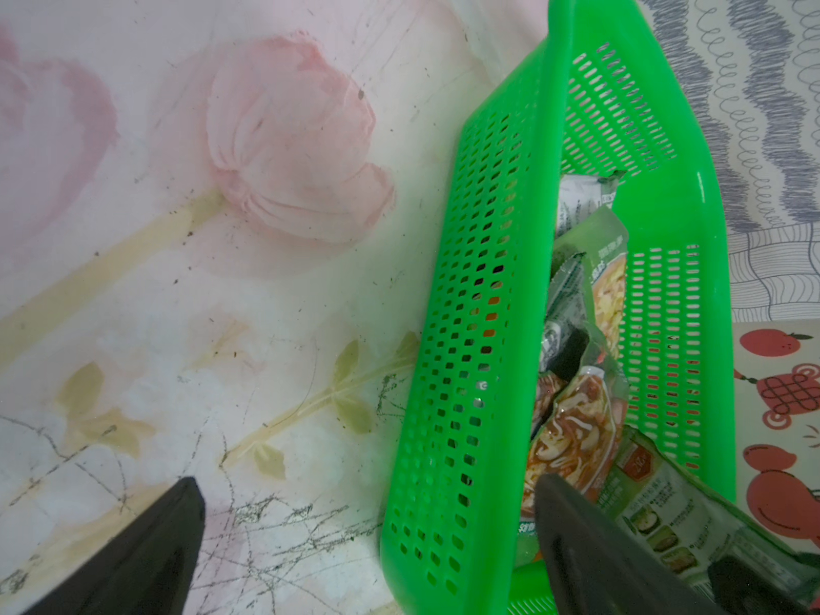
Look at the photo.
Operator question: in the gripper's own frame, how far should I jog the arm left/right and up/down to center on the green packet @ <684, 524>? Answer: Right: 179 mm, then down: 106 mm.
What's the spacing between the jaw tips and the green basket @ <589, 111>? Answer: 290 mm.
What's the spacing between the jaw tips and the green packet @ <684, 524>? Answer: 216 mm.
